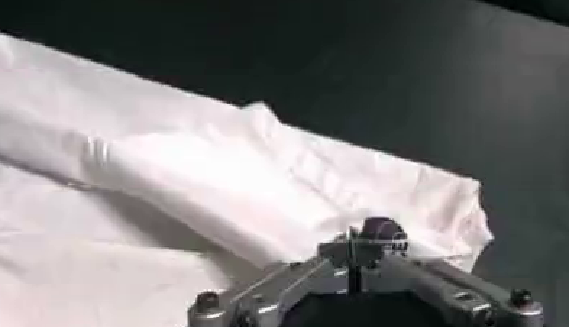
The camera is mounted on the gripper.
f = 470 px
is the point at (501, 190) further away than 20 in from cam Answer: No.
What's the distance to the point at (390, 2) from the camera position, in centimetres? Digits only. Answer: 49.7
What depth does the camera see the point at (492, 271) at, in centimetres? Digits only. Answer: 26.3
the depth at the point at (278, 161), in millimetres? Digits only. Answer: 301
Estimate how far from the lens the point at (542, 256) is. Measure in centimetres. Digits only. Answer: 27.2
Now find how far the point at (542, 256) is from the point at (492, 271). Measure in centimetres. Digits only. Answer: 3.7
